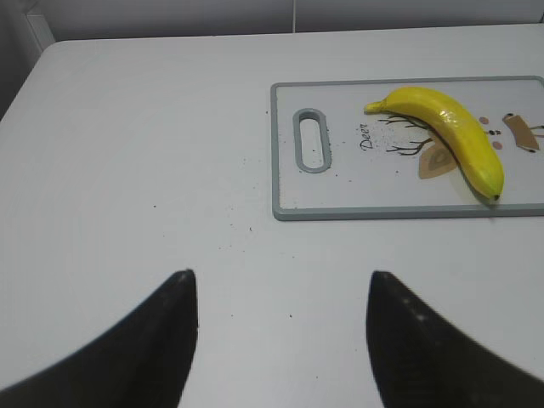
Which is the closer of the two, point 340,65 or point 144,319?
point 144,319

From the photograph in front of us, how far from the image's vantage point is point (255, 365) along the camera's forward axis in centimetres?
32.9

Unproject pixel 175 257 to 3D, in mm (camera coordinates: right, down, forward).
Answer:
(-93, 63, 395)

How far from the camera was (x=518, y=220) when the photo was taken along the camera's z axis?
16.31 inches

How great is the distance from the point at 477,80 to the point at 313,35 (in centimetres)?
24.5

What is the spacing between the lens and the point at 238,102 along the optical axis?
0.545 m

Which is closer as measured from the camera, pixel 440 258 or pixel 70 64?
pixel 440 258

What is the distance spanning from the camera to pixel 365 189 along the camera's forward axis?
0.436 m

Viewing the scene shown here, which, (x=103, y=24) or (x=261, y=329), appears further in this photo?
(x=103, y=24)

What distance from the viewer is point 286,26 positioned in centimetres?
69.0

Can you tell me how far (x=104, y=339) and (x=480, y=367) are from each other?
0.227ft

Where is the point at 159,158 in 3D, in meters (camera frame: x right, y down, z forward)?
(-0.133, -0.038, 0.481)

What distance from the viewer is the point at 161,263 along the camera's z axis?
0.391 m

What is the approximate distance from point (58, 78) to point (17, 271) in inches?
12.29

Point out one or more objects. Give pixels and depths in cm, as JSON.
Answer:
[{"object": "banana", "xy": [450, 137], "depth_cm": 45.7}]

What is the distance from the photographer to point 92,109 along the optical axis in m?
0.542

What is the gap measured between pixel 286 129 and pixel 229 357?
270 millimetres

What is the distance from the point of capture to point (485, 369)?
0.236ft
